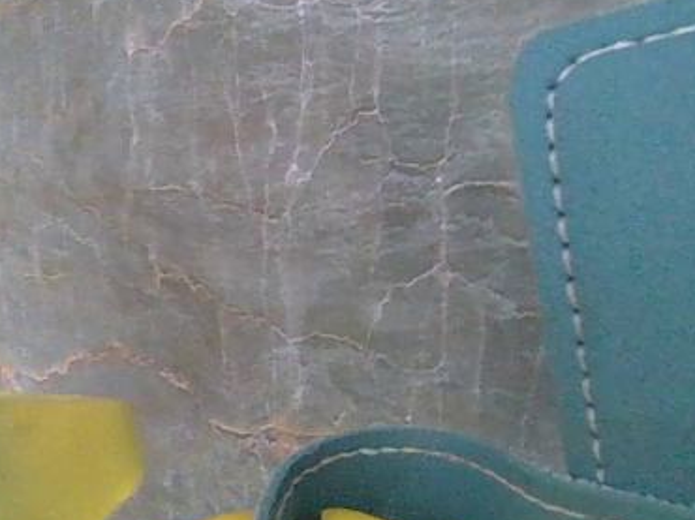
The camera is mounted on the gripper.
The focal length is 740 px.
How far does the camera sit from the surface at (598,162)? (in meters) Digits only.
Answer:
0.077
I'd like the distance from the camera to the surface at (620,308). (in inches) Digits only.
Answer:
3.0
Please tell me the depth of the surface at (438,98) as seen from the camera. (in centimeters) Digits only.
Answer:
12.1
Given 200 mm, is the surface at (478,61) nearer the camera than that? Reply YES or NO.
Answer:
YES.
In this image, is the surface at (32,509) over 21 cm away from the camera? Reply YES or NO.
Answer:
NO.
